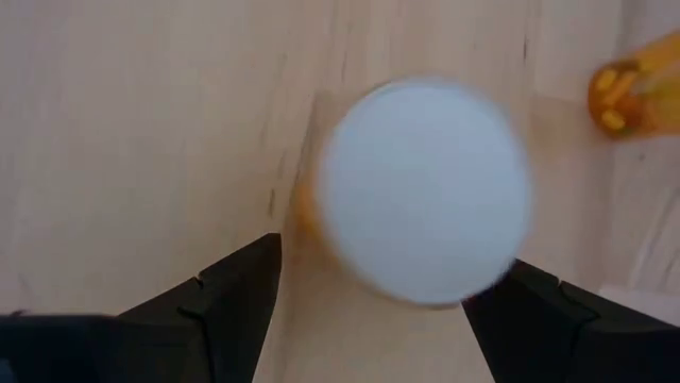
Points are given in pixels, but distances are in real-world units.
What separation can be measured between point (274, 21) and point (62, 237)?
0.111 m

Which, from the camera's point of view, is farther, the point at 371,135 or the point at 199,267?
the point at 199,267

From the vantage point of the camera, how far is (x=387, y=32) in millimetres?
146

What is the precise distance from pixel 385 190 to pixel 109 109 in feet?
0.372

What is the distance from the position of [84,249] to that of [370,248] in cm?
11.1

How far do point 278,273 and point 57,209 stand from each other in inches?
3.30

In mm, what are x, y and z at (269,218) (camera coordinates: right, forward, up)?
(-28, 133, -9)

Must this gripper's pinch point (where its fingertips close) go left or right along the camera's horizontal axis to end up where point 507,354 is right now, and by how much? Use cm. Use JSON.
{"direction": "right", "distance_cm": 2.8}

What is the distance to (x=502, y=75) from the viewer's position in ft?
0.508

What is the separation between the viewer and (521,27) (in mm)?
158

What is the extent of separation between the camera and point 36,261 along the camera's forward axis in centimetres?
11.7

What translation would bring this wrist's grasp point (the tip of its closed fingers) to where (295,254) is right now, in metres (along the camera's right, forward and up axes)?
(-0.028, 0.024, -0.004)

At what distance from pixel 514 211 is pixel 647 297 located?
0.501 feet

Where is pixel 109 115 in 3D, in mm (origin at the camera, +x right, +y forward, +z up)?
(-84, 123, 29)

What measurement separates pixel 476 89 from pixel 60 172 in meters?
0.167

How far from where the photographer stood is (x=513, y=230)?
0.068 meters

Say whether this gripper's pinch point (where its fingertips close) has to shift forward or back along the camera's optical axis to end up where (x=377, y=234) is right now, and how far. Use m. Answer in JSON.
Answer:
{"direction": "back", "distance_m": 0.045}

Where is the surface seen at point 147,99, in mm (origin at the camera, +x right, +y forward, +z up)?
(-72, 126, 35)

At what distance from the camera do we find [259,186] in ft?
0.436

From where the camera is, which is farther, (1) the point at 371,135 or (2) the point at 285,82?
(2) the point at 285,82

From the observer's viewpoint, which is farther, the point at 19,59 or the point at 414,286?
the point at 19,59

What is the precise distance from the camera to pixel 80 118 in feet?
0.399

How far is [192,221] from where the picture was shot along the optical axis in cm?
12.7

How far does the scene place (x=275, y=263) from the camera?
0.099 m

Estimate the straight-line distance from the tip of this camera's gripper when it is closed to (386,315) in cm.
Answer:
4.4
